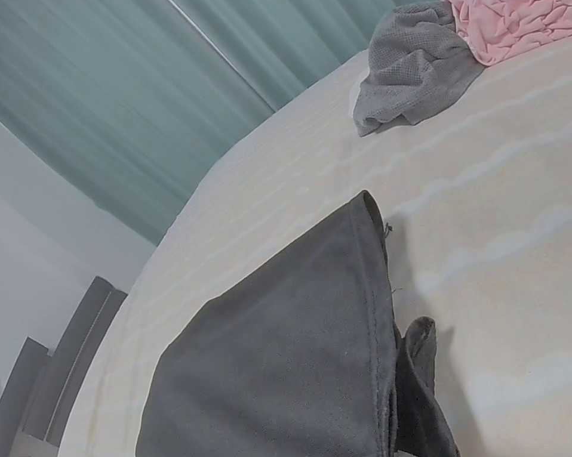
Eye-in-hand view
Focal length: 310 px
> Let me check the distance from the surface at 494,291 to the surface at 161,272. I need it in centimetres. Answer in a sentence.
That's roughly 77.6 centimetres.
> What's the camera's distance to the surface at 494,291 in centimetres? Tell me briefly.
About 12.4 centimetres.
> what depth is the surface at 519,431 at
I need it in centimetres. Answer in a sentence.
It's roughly 7.5 centimetres from the lens.
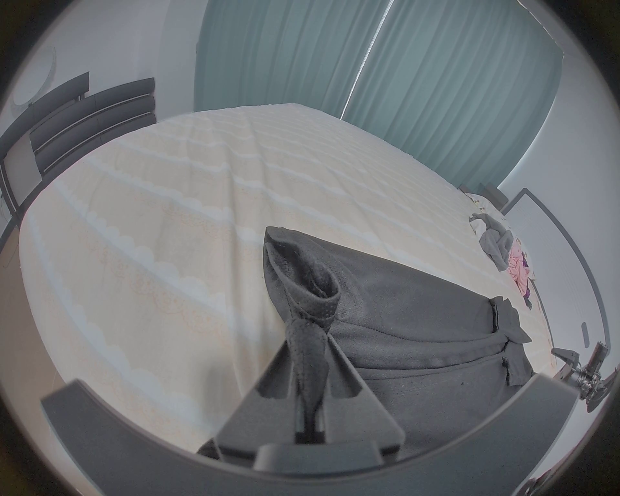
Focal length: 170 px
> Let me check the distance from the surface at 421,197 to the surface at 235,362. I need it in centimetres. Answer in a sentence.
That's roughly 54.2 centimetres.
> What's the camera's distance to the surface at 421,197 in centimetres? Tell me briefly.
About 41.9 centimetres.
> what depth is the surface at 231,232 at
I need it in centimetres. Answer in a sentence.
It's roughly 15.2 centimetres from the lens.
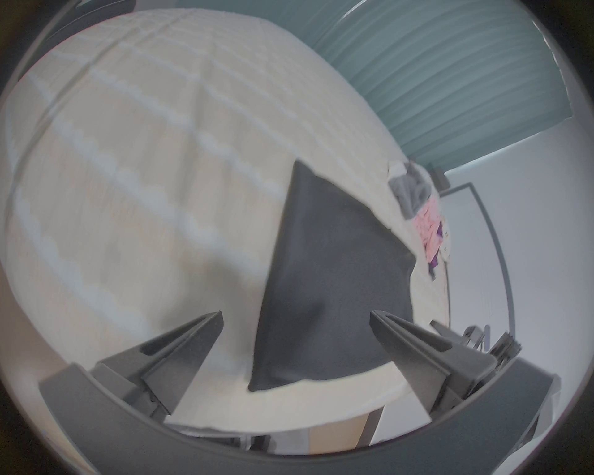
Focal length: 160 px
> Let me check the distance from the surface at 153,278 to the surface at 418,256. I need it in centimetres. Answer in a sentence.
That's roughly 63.0 centimetres.
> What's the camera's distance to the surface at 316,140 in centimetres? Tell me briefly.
About 24.1 centimetres.
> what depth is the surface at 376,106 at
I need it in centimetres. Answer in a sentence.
It's roughly 105.6 centimetres from the lens.
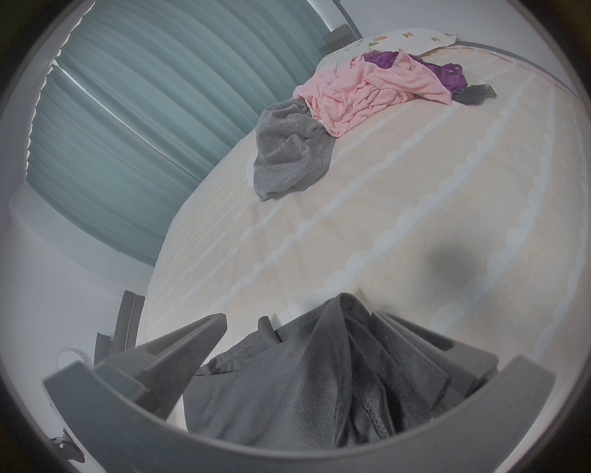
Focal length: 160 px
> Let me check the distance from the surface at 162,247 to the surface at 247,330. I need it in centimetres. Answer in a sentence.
That's roughly 113.9 centimetres.
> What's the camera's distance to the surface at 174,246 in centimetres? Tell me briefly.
About 63.0 centimetres.
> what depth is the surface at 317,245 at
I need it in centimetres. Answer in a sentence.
It's roughly 16.9 centimetres from the lens.
